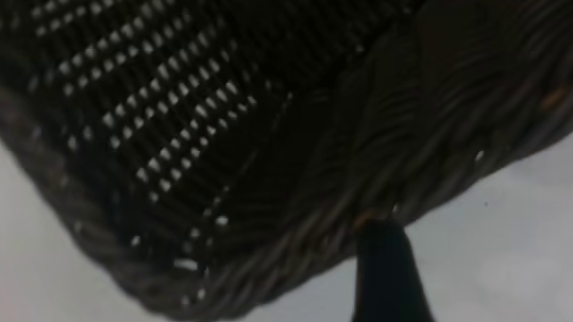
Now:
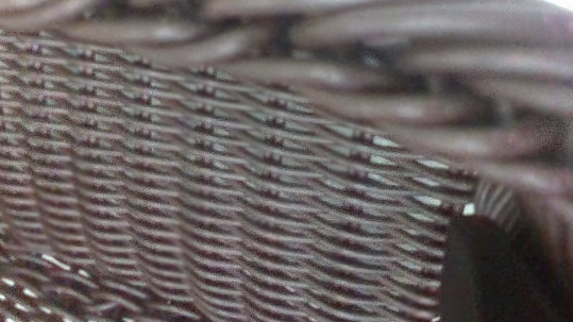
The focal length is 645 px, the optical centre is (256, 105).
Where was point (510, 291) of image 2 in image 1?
on the gripper
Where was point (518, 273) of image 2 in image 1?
on the gripper
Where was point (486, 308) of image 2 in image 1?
on the gripper
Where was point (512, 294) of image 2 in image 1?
on the gripper
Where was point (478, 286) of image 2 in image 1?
on the gripper
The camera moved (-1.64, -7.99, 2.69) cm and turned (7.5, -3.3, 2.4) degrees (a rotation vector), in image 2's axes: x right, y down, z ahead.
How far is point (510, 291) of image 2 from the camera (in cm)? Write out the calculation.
In image 1: it moves with the camera, so can't triangulate
Depth: about 9.7 cm
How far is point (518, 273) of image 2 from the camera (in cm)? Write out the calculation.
In image 1: it moves with the camera, so can't triangulate
Depth: about 10.3 cm
